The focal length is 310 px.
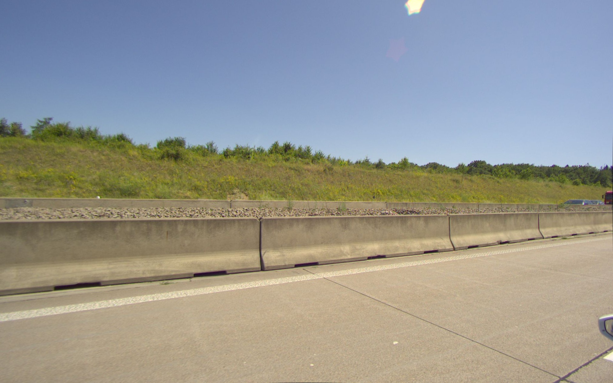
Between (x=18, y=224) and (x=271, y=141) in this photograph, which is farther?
(x=271, y=141)

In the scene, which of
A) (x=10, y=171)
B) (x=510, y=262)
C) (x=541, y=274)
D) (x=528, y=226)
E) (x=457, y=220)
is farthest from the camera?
(x=10, y=171)

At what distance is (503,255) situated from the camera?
8119mm

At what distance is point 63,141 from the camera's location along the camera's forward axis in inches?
1127

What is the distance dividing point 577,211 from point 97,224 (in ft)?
62.7

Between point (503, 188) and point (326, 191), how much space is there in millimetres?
45171

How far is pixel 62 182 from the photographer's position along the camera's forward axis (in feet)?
79.0

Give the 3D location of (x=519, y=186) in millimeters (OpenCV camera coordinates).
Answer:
(45848, -1620, 68361)

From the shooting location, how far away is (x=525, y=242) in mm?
10666

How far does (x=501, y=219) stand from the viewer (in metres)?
11.2

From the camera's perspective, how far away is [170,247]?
563 centimetres

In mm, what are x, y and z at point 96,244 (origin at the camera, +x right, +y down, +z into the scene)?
(-3451, 795, 5111)

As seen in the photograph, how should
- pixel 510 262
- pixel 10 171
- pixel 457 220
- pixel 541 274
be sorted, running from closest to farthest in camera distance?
pixel 541 274 < pixel 510 262 < pixel 457 220 < pixel 10 171

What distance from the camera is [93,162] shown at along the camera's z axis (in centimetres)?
2756

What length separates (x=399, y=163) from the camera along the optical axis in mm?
53575

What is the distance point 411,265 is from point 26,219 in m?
6.98

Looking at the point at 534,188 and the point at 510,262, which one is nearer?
the point at 510,262

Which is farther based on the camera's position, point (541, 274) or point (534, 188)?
point (534, 188)

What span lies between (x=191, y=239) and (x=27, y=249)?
91.3 inches

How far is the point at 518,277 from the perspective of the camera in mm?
6033

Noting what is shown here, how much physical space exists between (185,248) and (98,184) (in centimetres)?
2441

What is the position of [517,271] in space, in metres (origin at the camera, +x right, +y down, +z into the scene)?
(4.29, 1.54, 6.48)

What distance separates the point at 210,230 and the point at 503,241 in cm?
989
